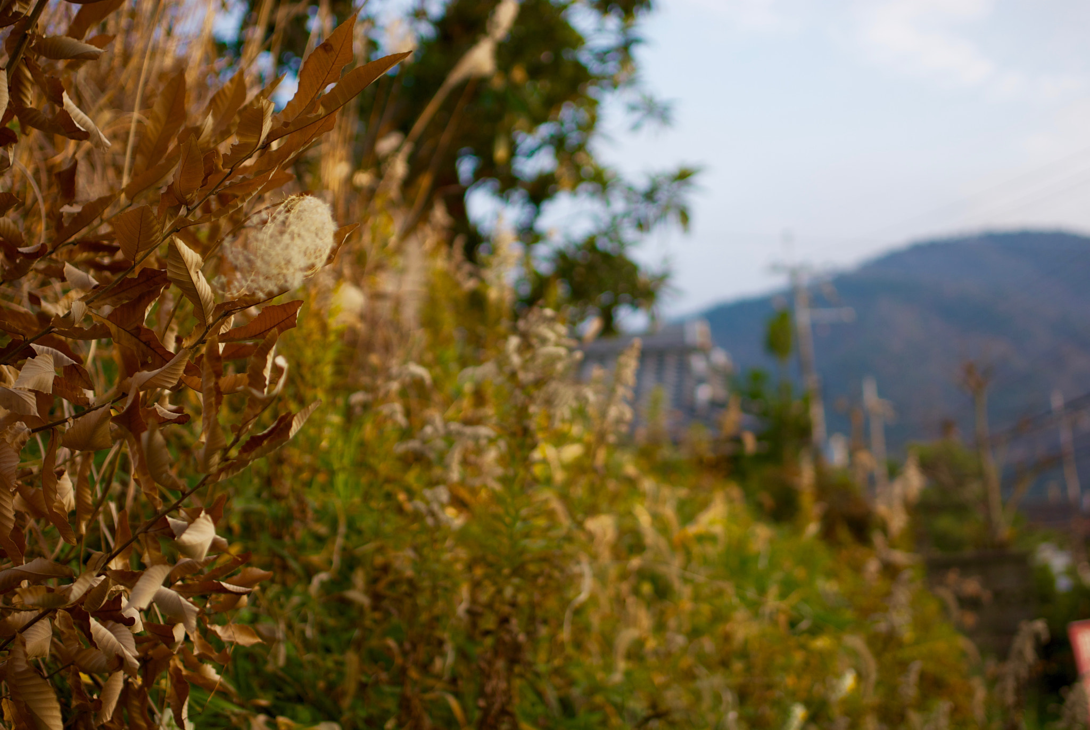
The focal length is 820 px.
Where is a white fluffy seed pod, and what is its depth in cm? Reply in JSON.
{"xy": [283, 248], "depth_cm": 62.9}
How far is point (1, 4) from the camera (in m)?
0.577
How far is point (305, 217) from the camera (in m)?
0.632
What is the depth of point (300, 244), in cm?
63.1
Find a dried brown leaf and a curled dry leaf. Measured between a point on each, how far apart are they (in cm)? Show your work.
Dried brown leaf: at (321, 69), depth ≈ 58.1 cm
Curled dry leaf: at (190, 279), depth ≈ 56.7 cm
Difference across the image ≈ 17.4 cm
Depth difference = 58.1 - 56.7 = 1.4 cm
Straight-line distance = sqrt(difference across the image^2 + depth difference^2) = sqrt(17.4^2 + 1.4^2) = 17.5 cm
